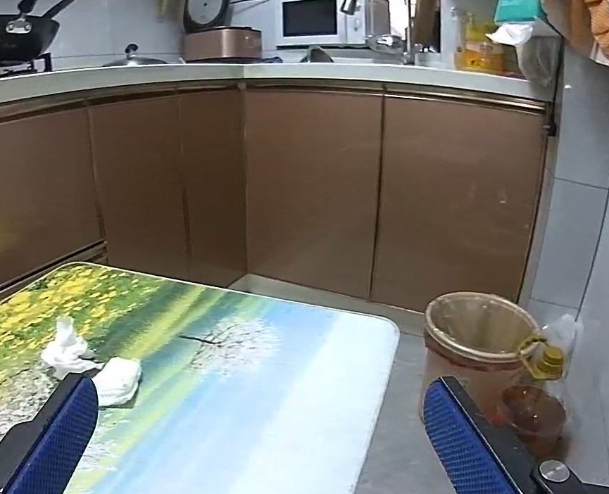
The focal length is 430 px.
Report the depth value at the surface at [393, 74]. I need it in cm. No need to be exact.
108 cm.

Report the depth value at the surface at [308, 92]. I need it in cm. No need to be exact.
121 cm.

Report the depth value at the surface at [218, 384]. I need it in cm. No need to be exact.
44 cm.

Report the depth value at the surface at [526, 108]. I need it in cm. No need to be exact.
97 cm.

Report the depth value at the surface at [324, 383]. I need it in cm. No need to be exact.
44 cm.

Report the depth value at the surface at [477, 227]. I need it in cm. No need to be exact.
113 cm.

